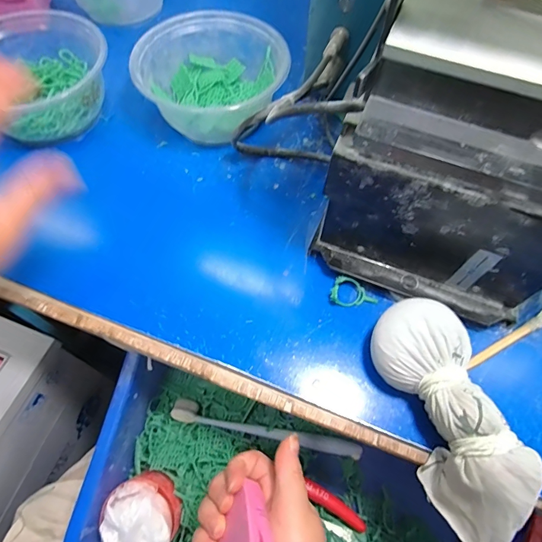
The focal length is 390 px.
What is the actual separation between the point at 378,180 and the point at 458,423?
0.14 metres

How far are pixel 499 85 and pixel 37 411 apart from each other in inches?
20.75

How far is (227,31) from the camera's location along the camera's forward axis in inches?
14.84

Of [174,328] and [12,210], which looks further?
[174,328]

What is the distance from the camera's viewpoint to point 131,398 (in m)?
0.34

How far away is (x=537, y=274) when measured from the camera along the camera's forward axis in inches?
9.44

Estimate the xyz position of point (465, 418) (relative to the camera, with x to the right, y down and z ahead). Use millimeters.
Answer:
(109, 83, 217)

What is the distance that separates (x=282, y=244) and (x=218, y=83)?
17.7 centimetres

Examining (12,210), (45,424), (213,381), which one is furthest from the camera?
(45,424)

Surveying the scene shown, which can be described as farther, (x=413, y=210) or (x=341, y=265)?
(x=341, y=265)

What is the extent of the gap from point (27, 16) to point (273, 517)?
464mm

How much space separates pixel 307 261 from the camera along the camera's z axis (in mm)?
313

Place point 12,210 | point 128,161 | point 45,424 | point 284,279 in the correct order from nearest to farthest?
1. point 12,210
2. point 284,279
3. point 128,161
4. point 45,424

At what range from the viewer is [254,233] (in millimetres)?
326

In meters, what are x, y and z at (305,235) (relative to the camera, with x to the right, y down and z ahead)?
(0.028, -0.029, 0.323)

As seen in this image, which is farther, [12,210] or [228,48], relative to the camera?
[228,48]

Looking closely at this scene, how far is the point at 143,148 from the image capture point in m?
0.36

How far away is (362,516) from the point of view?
0.35m

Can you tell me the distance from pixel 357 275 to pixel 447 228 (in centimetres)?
7.8

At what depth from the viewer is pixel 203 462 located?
359mm

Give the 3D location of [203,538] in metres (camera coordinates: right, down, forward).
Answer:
(-0.046, 0.183, 0.264)

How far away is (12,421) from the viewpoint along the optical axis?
417 mm

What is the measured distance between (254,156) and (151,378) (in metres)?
0.23
